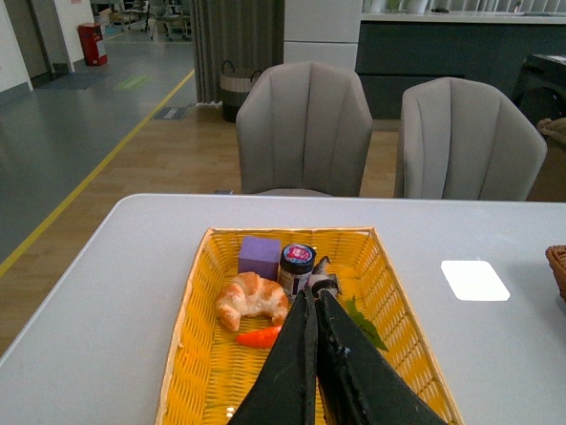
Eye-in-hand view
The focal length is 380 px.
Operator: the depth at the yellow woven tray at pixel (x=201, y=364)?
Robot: 17.0 inches or so.
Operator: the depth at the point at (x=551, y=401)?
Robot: 17.2 inches or so.
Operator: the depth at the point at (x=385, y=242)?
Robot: 27.5 inches or so.
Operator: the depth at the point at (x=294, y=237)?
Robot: 23.9 inches or so.
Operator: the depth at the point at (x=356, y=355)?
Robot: 2.9 inches or so.
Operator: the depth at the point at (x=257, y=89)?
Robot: 43.8 inches or so.
